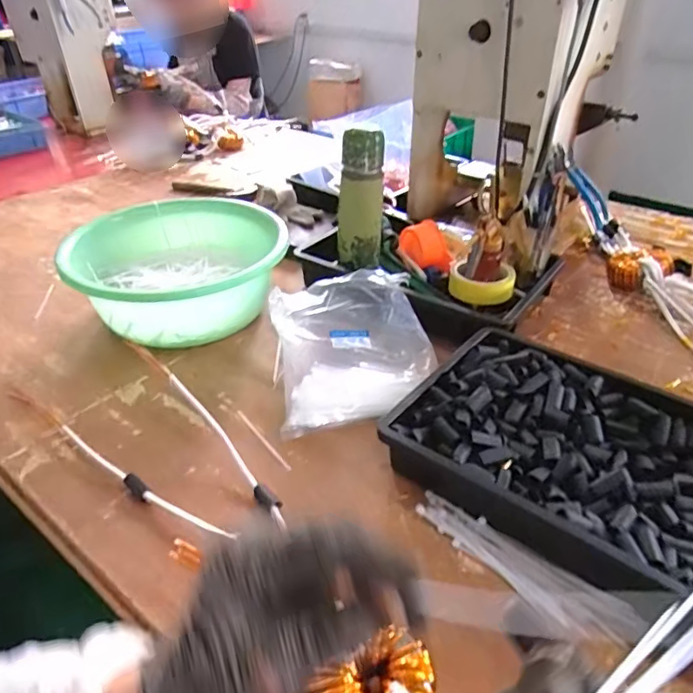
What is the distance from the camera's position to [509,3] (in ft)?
2.570

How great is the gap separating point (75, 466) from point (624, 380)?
0.616 meters

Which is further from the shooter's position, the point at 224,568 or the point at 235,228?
the point at 235,228

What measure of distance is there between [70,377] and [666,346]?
817 mm

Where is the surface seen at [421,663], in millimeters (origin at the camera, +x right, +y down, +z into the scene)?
(52, 220, 379)

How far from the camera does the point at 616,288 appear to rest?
0.891 m

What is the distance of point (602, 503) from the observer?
1.648ft

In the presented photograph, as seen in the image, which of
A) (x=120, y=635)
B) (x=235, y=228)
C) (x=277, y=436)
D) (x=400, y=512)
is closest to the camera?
(x=120, y=635)

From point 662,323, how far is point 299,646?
796 mm

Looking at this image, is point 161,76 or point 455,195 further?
point 161,76

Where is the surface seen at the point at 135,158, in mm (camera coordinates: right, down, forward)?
(-590, -524, 1527)

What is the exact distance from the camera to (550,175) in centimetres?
88.7

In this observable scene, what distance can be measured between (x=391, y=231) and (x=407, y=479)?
1.586ft

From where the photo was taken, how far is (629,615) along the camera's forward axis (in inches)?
17.63

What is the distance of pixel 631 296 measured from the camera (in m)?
0.880

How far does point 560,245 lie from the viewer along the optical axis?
1015mm

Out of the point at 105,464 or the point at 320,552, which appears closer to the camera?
the point at 320,552

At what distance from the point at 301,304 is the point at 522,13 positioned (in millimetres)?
524

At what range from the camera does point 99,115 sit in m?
1.966

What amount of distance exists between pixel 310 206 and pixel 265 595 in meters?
0.955

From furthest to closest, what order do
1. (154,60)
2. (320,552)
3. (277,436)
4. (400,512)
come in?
(154,60), (277,436), (400,512), (320,552)

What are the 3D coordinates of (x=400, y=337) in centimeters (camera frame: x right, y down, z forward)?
(7.0, -1.2, 71.4)

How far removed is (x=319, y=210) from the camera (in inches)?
42.43
